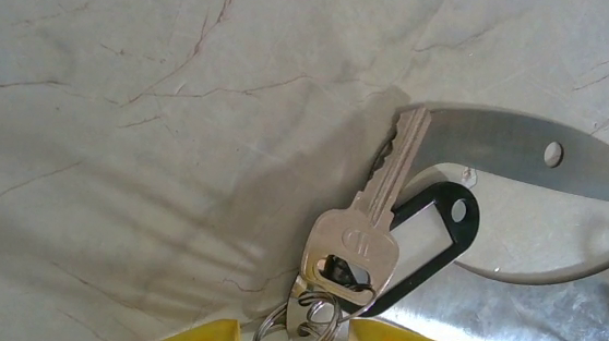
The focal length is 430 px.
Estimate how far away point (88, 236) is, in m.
0.091
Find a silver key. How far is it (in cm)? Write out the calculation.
Pixel: (354, 234)
Opposite edges: (335, 293), (408, 112)
Size in the image = sqrt((408 - 335)^2 + (293 - 112)^2) = 195 px
Actual size: about 5.0 cm
Distance from the camera = focal length * actual size / size in the image = 430 * 5.0 / 195 = 11.0 cm
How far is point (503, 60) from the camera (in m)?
0.119
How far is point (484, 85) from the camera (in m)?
0.118
